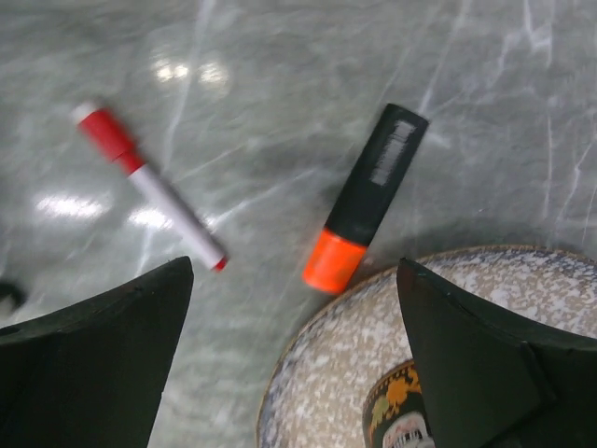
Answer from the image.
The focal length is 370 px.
[INFO] left/right shift for the pink pen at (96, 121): 9.9 centimeters to the left
[INFO] L/R of the speckled stone-like plate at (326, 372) w.r.t. gripper: Right
[INFO] viewer distance to the pink pen: 18.0 centimeters
